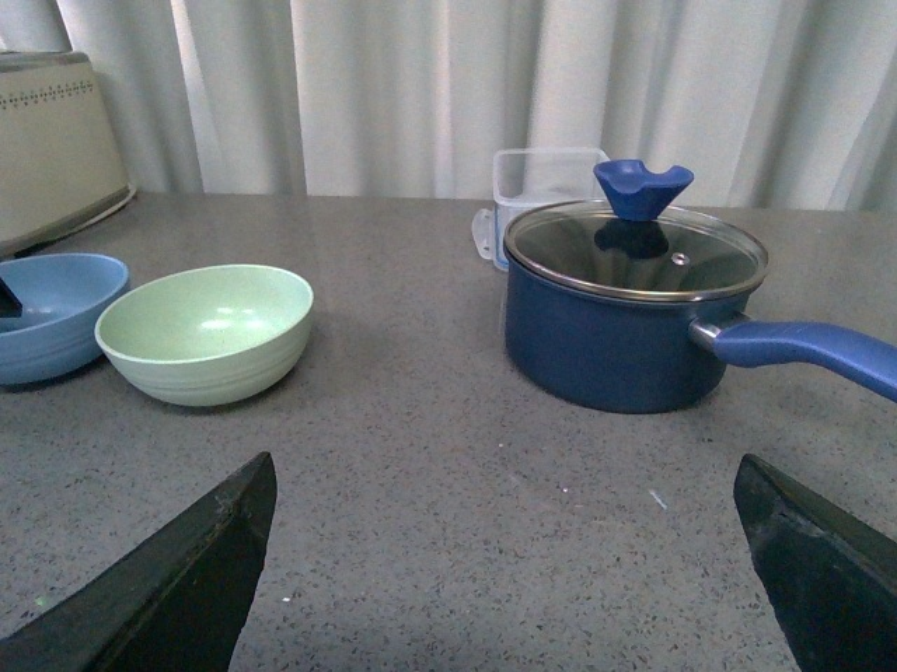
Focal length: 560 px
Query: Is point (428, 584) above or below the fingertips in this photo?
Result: Below
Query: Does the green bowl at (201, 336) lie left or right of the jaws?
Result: Left
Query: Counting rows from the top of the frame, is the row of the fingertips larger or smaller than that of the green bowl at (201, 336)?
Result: Larger
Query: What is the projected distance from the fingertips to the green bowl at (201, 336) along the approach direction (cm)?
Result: About 29.0 centimetres
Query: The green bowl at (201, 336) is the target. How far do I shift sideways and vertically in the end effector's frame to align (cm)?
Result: Left: 19.7 centimetres; down: 13.7 centimetres
